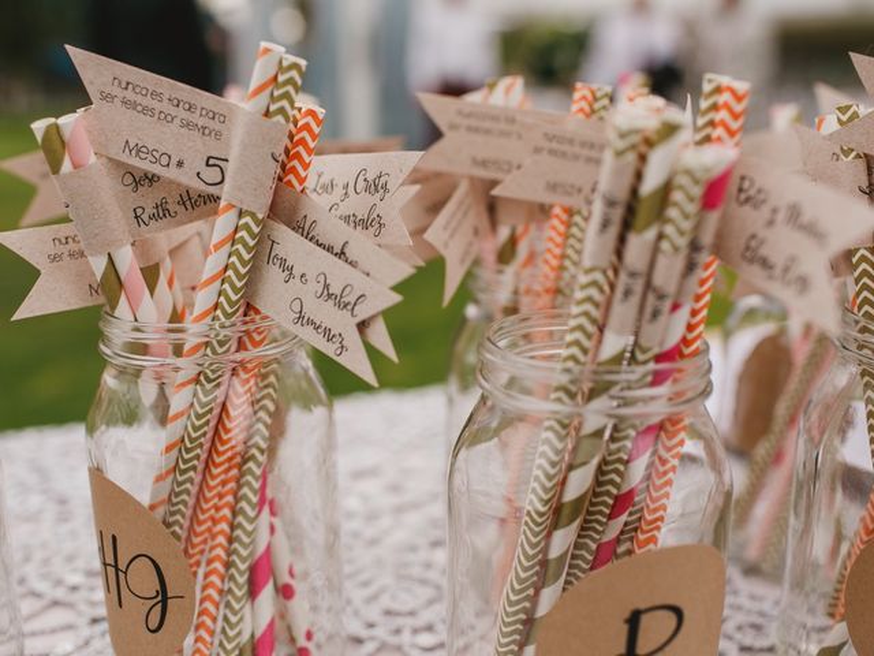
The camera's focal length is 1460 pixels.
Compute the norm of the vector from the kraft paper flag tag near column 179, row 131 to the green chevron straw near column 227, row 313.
About 5.9 cm.

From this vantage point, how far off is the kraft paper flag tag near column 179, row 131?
45.8 cm.

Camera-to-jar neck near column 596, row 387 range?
Approximately 43.1 cm.

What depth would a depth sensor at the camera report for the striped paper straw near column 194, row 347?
46.7 cm or so.

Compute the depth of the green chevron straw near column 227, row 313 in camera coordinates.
The depth is 46.3 cm.

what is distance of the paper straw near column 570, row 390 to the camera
It's roughly 43.2 cm from the lens.

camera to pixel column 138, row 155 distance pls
Estimated at 46.1 cm.

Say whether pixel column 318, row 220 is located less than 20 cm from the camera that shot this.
No

